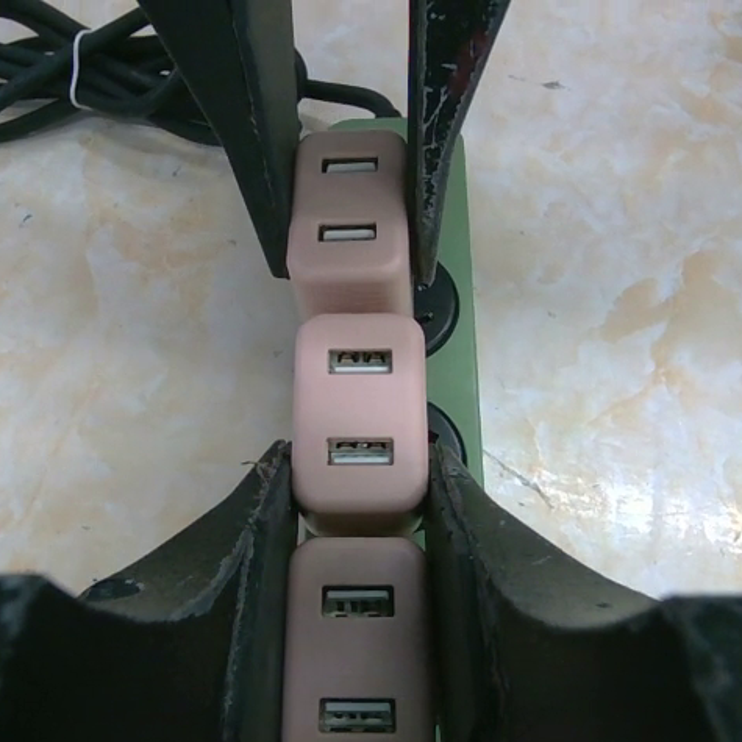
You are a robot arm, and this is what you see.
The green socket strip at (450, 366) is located 5 centimeters from the end effector's fingertips.
